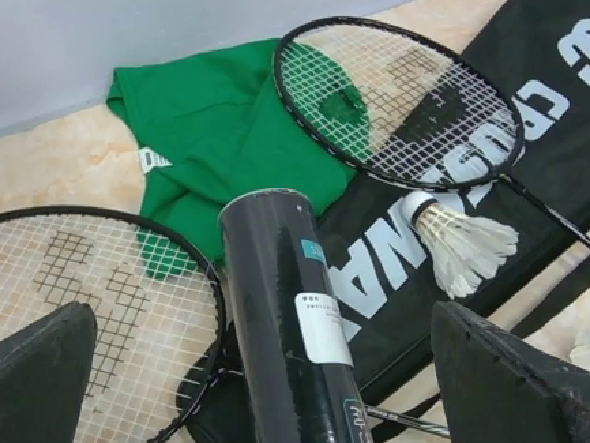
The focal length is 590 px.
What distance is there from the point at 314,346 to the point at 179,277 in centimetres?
14.6

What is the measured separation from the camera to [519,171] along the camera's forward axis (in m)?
0.514

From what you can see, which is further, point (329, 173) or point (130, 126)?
point (130, 126)

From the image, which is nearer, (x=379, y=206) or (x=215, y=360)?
(x=215, y=360)

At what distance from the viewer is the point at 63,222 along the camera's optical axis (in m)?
0.456

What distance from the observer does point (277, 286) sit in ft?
1.162

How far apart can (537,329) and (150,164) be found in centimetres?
34.3

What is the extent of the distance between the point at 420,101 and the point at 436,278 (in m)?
0.185

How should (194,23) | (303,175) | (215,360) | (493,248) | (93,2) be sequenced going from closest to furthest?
(215,360) → (493,248) → (303,175) → (93,2) → (194,23)

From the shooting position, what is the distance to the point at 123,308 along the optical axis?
0.417m

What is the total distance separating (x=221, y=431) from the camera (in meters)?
0.370

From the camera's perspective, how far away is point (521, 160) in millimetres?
522

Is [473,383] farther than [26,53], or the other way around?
[26,53]

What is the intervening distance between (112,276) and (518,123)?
37.4 cm

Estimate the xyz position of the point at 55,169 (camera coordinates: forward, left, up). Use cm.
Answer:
(51.7, 21.5, 4.6)

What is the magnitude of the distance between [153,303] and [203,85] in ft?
0.791

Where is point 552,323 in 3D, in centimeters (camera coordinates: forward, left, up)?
(44.7, -19.2, -7.7)

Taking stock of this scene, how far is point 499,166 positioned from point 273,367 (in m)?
0.280

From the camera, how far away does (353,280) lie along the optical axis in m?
0.443

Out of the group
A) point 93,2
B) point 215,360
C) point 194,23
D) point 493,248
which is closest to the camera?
point 215,360

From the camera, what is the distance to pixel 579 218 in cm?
49.4

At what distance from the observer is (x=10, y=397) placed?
0.097 meters

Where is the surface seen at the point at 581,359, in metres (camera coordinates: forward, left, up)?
(0.411, -0.196, -0.095)
